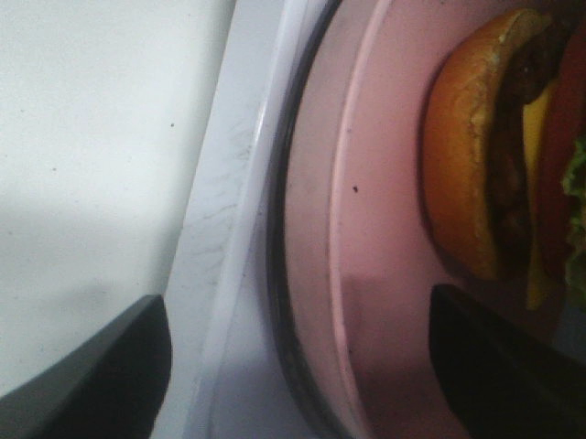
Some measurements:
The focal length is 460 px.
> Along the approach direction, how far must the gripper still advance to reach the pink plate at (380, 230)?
The pink plate at (380, 230) is 49 mm ahead.
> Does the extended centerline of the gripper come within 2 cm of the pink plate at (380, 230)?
No
